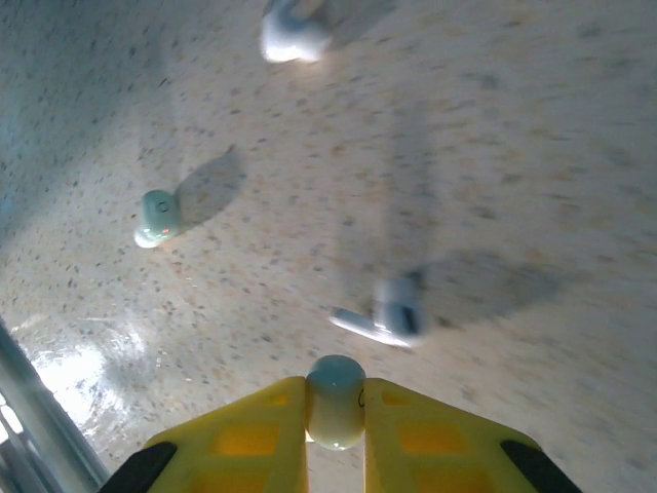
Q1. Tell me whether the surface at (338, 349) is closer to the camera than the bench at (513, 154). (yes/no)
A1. no

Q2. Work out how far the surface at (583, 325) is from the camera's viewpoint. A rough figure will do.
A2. 0.11 meters

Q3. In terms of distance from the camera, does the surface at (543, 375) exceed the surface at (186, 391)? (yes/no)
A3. no

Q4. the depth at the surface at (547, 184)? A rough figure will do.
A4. 0.11 meters

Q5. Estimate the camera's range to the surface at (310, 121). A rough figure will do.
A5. 0.14 meters

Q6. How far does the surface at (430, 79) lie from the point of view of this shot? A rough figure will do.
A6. 0.12 meters

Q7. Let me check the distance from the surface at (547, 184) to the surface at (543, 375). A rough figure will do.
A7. 0.06 meters

